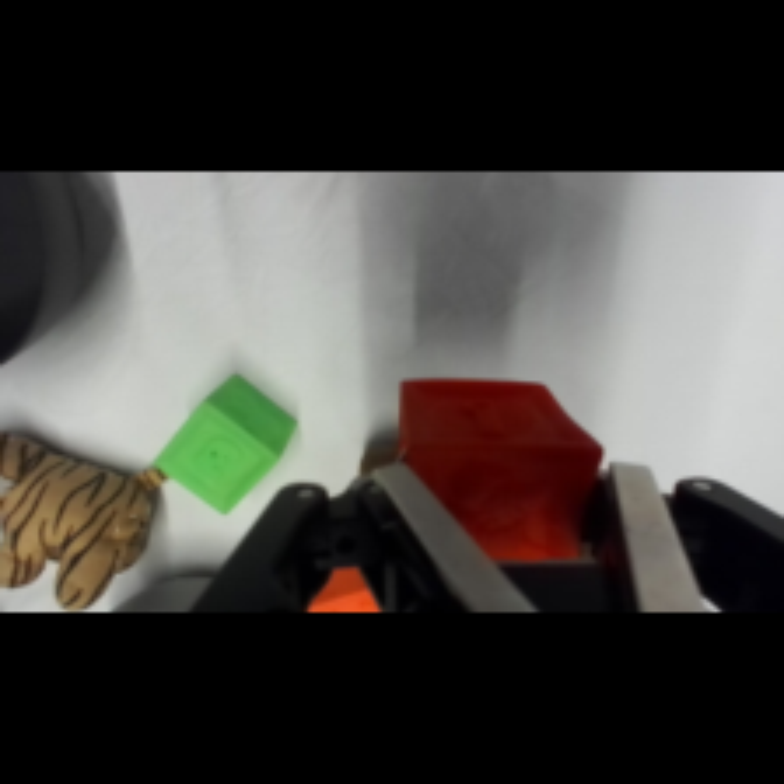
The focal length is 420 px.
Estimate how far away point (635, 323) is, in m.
0.263
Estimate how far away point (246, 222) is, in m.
0.249
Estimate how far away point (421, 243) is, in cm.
25.0
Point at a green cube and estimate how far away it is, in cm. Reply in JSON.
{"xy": [239, 435], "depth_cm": 24.4}
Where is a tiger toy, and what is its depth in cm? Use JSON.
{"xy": [92, 519], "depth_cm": 26.5}
